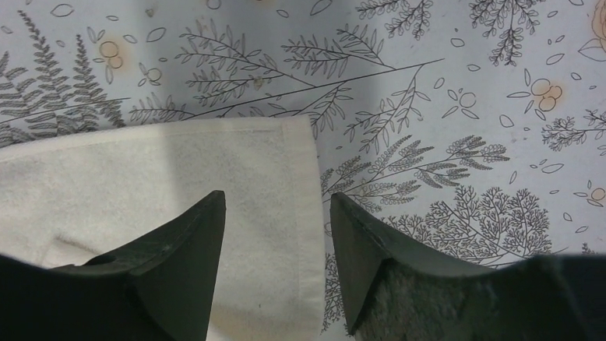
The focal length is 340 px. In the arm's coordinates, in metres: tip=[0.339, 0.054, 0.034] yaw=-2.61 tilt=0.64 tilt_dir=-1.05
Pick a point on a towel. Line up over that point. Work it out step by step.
Towel: at (54, 198)
Going straight down, the gripper lands at: (277, 176)
Error right in the image ≈ -0.122 m
Error up in the image ≈ -0.012 m
Image right, in the arm's axes = (cos(yaw), sin(yaw)) = (cos(-2.61), sin(-2.61)) = (-0.862, -0.507)
Image up, in the arm's axes = (-sin(yaw), cos(yaw)) = (0.507, -0.862)
Move = error right × image right + error up × image up = -0.122 × (-0.862, -0.507) + (-0.012) × (0.507, -0.862) = (0.099, 0.072) m
New position = tip + move = (0.339, 0.054) + (0.099, 0.072) = (0.438, 0.126) m
Distance to move = √(0.099² + 0.072²) = 0.122 m
Lined up before moving (within 0.02 m)? 0.122 ≥ 0.02, so no
